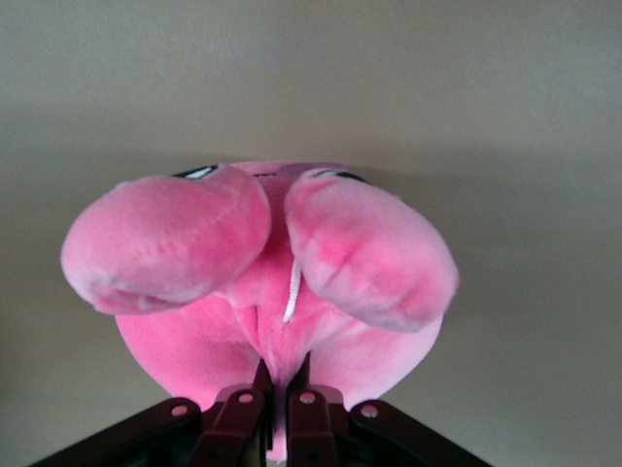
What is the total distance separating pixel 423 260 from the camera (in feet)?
0.34

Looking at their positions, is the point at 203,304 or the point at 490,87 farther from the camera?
the point at 490,87

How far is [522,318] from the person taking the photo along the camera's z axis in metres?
0.30

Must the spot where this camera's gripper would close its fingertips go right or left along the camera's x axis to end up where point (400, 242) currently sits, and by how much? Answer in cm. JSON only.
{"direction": "right", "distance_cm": 3.5}

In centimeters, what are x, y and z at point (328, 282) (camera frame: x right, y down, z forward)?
(0.4, 1.3, 10.7)

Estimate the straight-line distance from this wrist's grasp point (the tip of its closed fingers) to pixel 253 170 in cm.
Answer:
10.6

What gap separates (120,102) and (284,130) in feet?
0.36

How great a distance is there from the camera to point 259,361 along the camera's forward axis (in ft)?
0.47

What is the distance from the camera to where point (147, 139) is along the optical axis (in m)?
0.26

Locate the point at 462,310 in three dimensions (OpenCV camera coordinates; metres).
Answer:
(0.118, 0.060, 0.298)

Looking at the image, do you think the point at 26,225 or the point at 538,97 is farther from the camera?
the point at 26,225

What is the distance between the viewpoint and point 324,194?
0.12 metres

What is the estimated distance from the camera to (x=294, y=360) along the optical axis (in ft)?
0.45

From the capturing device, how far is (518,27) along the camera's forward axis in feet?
0.75

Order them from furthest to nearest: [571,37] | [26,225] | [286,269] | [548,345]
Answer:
[548,345] > [26,225] > [571,37] > [286,269]

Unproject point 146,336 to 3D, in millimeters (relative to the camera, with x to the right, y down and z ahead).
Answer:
(-73, 44, 164)

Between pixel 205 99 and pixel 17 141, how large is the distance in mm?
137

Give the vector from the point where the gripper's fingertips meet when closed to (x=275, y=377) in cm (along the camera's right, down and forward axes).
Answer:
(-0.3, -0.8, -2.8)

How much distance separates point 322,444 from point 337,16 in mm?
232

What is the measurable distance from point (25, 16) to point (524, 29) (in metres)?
0.31

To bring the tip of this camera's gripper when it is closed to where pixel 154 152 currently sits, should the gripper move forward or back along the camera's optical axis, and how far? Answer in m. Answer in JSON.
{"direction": "forward", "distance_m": 0.096}

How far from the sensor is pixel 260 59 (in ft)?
0.78

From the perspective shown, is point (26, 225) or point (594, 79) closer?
point (594, 79)

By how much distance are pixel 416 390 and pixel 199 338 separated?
238 millimetres

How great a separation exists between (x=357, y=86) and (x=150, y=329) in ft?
0.61

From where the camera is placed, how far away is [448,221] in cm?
27.3

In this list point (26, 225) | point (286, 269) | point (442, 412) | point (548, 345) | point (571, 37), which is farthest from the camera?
point (442, 412)
